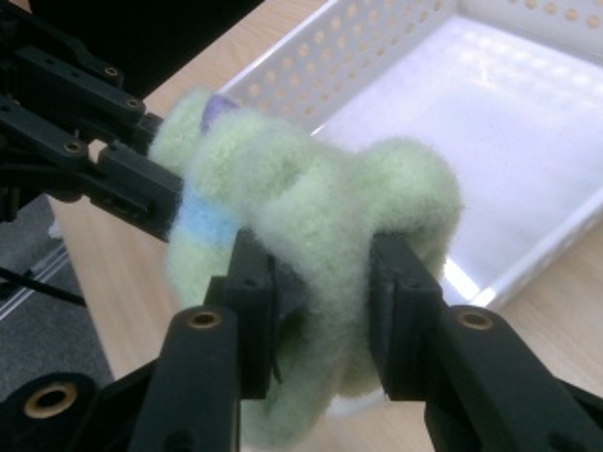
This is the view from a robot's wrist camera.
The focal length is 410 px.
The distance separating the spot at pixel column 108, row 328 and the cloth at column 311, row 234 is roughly 288 mm.
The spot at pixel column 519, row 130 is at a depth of 280 mm.
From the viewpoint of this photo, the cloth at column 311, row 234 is 78 mm away.
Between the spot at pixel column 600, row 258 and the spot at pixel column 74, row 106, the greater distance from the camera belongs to the spot at pixel column 600, row 258.
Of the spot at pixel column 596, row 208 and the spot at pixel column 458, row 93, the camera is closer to the spot at pixel column 596, row 208.
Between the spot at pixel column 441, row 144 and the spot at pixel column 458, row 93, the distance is 47 mm.
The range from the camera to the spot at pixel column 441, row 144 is 295 mm.
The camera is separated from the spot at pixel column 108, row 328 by 310 mm.
